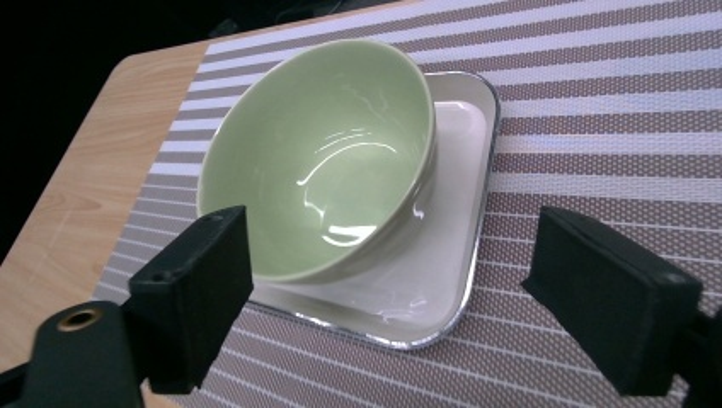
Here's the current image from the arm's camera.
(1) If you stretched a string from the plate at (452, 255) straight to the surface at (239, 114), how long would it be?
1: 13.8 cm
2: 2.5 cm
3: 7.8 cm
4: 4.4 cm
Solution: 1: 13.8 cm
(2) So how far away from us is the plate at (452, 255) in this picture?
1: 41.9 cm
2: 18.5 cm
3: 27.8 cm
Solution: 2: 18.5 cm
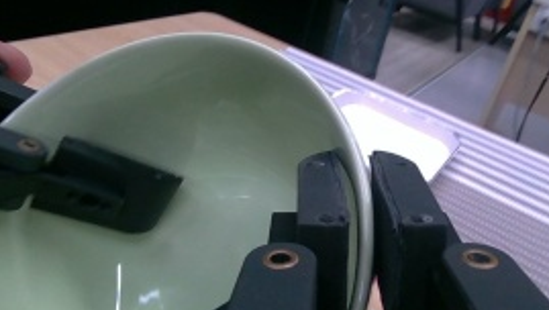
(3) If you stretched a string from the bowl at (170, 225) straight to the surface at (437, 19), how long would it be?
1: 552.8 cm
2: 367.6 cm
Solution: 2: 367.6 cm
(4) So how far away from us is the surface at (117, 160) in this picture?
1: 21.6 cm
2: 13.1 cm
3: 7.9 cm
4: 4.8 cm
Solution: 2: 13.1 cm
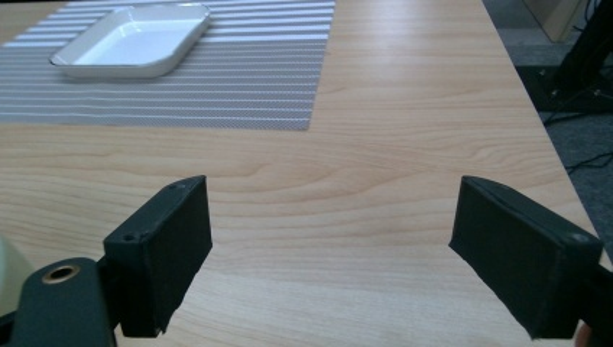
(5) If you stretched a string from the dish at (132, 39) straight to the placemat at (239, 80), how long would it be?
1: 19.3 cm
2: 4.2 cm
3: 9.0 cm
Solution: 1: 19.3 cm
(6) So how far away from us is the dish at (132, 39) in this picture?
1: 39.4 cm
2: 80.2 cm
Solution: 1: 39.4 cm
